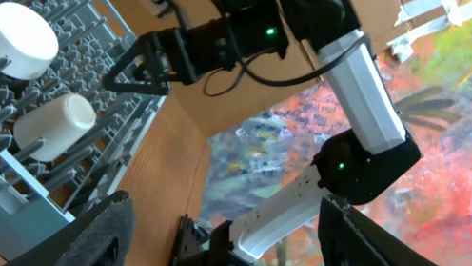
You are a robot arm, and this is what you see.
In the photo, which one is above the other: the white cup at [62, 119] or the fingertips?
The white cup at [62, 119]
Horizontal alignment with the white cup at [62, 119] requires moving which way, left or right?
Left
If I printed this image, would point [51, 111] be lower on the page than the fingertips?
No
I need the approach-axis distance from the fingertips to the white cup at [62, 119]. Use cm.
27.7 centimetres
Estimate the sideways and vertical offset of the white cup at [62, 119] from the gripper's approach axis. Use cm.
Left 21.6 centimetres, down 13.3 centimetres
